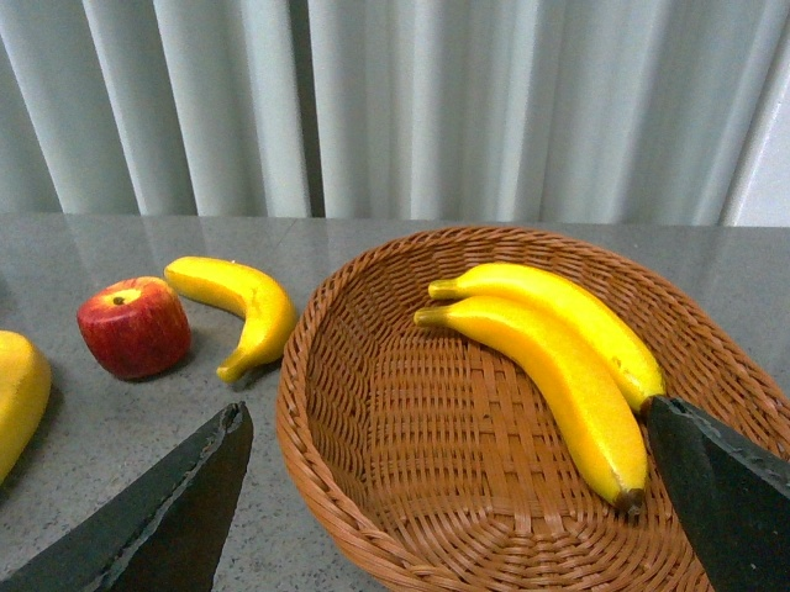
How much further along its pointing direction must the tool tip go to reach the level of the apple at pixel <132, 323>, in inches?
7.9 in.
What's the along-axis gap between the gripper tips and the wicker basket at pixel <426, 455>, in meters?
0.121 m.
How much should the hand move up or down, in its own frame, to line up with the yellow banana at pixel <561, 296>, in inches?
Down by 4.2 in.
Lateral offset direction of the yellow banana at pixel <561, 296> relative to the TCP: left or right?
Right.
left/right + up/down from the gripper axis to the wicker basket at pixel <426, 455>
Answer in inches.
Right by 0.4 in / down by 5.7 in.
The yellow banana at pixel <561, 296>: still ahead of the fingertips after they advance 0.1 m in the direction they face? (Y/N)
Y.
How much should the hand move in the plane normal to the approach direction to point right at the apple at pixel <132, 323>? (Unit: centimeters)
Left by 18.6 cm / down by 10.8 cm.
